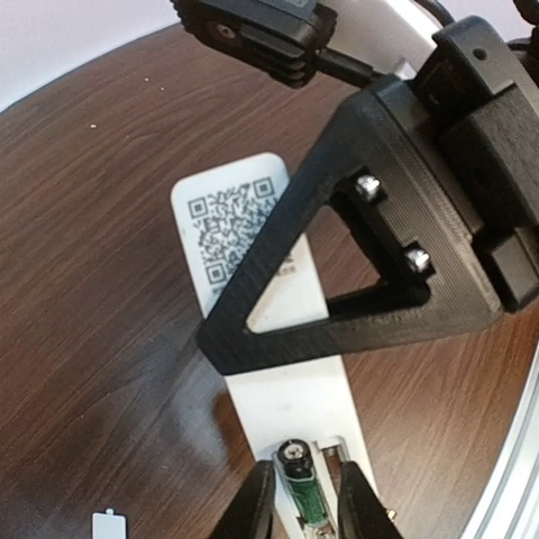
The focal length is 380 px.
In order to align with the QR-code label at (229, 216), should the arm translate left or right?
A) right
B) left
B) left
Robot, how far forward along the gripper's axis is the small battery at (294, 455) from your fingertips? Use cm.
1.2 cm
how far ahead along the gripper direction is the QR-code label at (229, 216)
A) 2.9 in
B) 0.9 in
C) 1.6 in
C) 1.6 in
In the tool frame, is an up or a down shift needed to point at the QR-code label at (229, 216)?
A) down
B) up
B) up
